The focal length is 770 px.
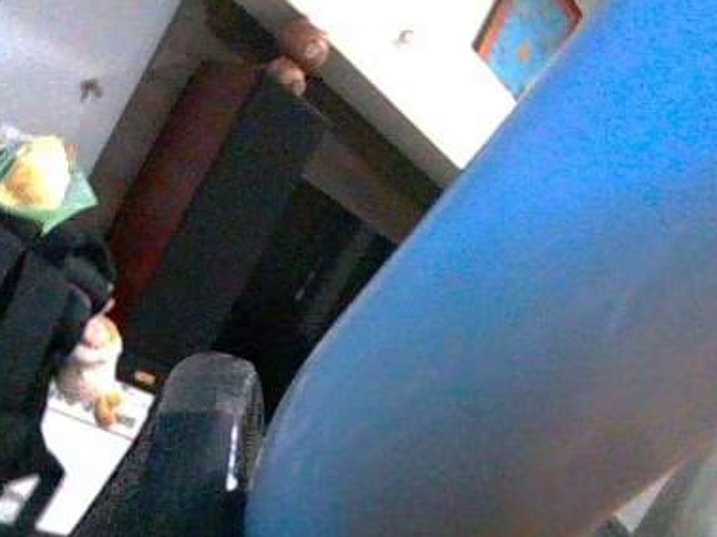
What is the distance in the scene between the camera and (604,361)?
0.207 ft

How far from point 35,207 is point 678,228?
0.63 metres

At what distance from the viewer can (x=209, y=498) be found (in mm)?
63

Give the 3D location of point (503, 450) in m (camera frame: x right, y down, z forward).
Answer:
(0.012, 0.015, 0.064)

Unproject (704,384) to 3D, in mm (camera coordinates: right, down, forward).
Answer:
(27, 9, 63)

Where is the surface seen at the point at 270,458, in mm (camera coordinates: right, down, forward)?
(-7, 16, 63)

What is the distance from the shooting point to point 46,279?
22.37 inches

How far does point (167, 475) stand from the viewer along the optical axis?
0.211 ft

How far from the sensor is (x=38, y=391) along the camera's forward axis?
24.25 inches

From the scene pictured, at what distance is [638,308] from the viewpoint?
2.44 inches

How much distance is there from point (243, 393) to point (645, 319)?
40 mm

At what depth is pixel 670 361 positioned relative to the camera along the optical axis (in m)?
0.06

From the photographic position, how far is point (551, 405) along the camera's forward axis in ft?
0.21

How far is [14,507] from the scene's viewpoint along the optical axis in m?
0.66
